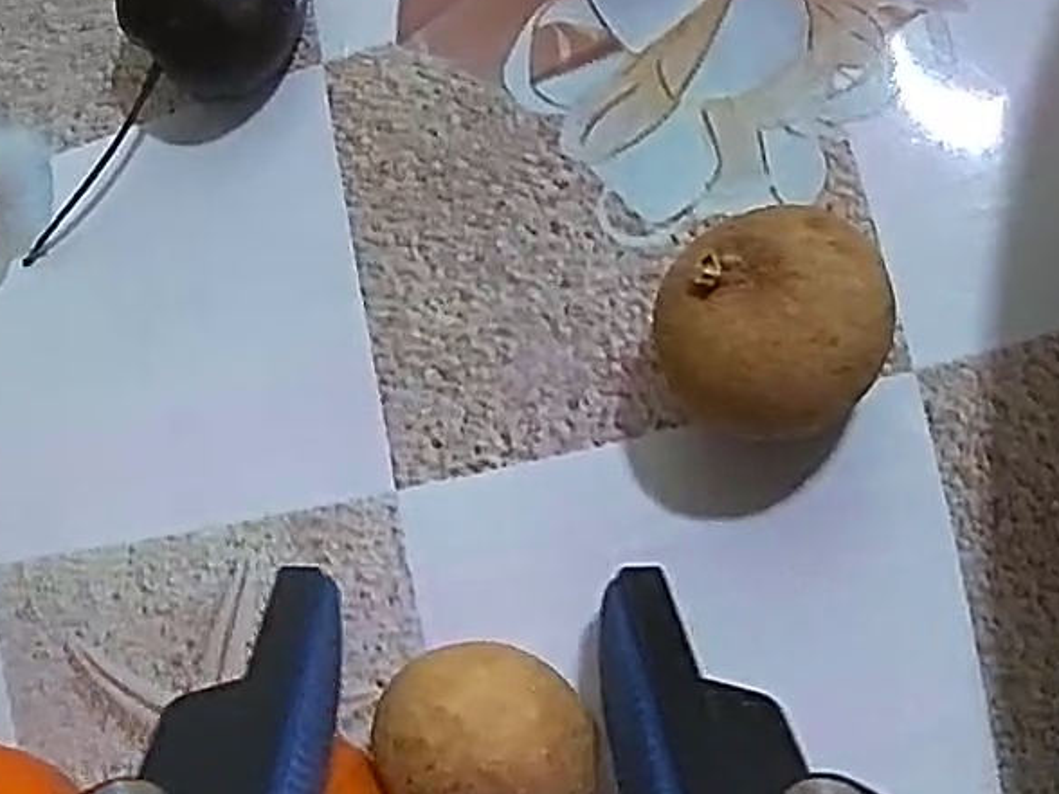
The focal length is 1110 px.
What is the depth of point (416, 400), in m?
0.142
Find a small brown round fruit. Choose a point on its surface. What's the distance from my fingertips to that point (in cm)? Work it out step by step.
Where the fingertips would meet: pixel (466, 623), depth ≈ 12.9 cm
Small brown round fruit: pixel (778, 303), depth ≈ 11.0 cm
Forward = object depth - fingertip depth = 11.0 - 12.9 = -1.9 cm
Right of the fingertips ≈ 3.2 cm
Down from the fingertips ≈ -3.8 cm
Straight-line distance = √(forward² + right² + down²) = √((-1.9)² + 3.2² + (-3.8)²) = 5.3 cm
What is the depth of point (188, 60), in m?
0.146
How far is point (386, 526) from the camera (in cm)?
14.0
